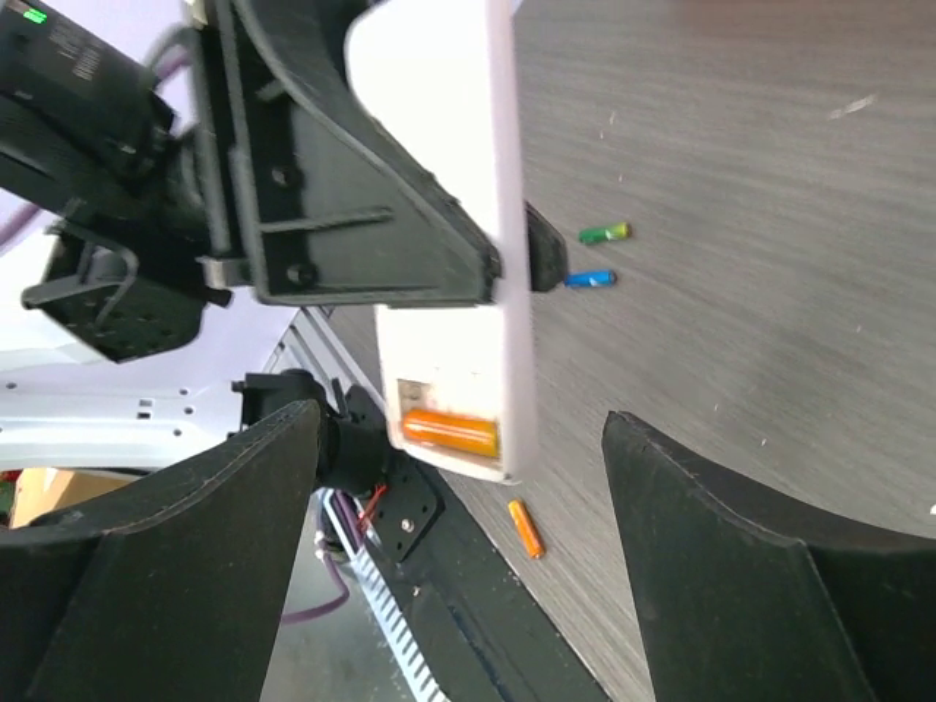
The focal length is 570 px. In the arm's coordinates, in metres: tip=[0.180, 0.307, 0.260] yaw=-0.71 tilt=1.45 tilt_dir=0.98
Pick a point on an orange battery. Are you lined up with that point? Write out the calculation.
Orange battery: pixel (528, 533)
Going straight down, the gripper lands at: (476, 427)
Offset right in the image ~ -0.149 m (measured in the arm's xy plane; from this camera angle, the point appears right of the landing spot)
Offset up in the image ~ 0.031 m (measured in the arm's xy plane; from this camera angle, the point appears below the landing spot)
Image right, in the arm's axes = (cos(yaw), sin(yaw)) = (cos(-0.71), sin(-0.71)) = (0.758, -0.652)
Image up, in the arm's axes = (-sin(yaw), cos(yaw)) = (0.652, 0.758)
Move = offset right * image right + offset up * image up = -0.149 * (0.758, -0.652) + 0.031 * (0.652, 0.758) = (-0.093, 0.121) m
Target = tip + move = (0.180, 0.307) + (-0.093, 0.121) = (0.087, 0.428) m
Distance to move = sqrt((-0.093)**2 + 0.121**2) = 0.153 m
Lined up (within 0.02 m)? 0.153 >= 0.02, so no
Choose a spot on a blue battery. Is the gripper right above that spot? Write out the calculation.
Blue battery: pixel (593, 278)
Going straight down, the gripper lands at: (476, 427)
Offset right in the image ~ -0.068 m (measured in the arm's xy plane; from this camera angle, the point appears right of the landing spot)
Offset up in the image ~ 0.202 m
Image right, in the arm's axes = (cos(yaw), sin(yaw)) = (cos(-0.71), sin(-0.71)) = (0.758, -0.652)
Image up, in the arm's axes = (-sin(yaw), cos(yaw)) = (0.652, 0.758)
Move = offset right * image right + offset up * image up = -0.068 * (0.758, -0.652) + 0.202 * (0.652, 0.758) = (0.080, 0.197) m
Target = tip + move = (0.180, 0.307) + (0.080, 0.197) = (0.260, 0.504) m
Distance to move = sqrt(0.080**2 + 0.197**2) = 0.213 m
Lined up (within 0.02 m)? 0.213 >= 0.02, so no
